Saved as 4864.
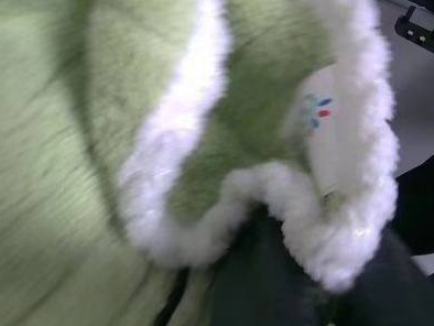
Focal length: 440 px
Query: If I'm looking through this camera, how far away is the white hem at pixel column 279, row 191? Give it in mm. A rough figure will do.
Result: 69mm
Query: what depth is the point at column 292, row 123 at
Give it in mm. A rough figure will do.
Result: 81mm
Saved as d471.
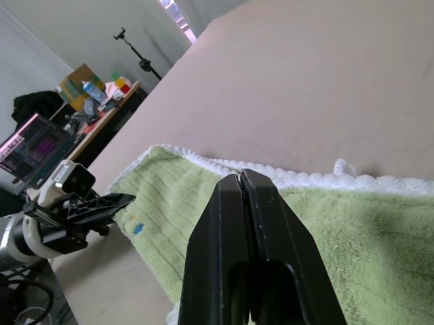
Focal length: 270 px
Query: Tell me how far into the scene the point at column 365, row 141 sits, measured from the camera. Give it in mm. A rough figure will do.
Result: 179mm
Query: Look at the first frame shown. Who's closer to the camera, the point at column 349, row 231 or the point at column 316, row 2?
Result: the point at column 349, row 231
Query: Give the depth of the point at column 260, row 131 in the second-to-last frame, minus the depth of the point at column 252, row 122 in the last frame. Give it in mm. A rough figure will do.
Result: -203mm
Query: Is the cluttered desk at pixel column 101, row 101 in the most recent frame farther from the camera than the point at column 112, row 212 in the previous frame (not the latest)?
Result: yes
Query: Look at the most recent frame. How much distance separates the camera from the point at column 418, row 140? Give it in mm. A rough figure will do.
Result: 155mm
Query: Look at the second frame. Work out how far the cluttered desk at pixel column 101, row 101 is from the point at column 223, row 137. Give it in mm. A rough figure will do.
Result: 1405mm
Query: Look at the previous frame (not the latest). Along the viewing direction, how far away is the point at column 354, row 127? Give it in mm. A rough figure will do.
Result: 66mm
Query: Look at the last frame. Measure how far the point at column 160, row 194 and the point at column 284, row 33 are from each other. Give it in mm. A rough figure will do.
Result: 292mm
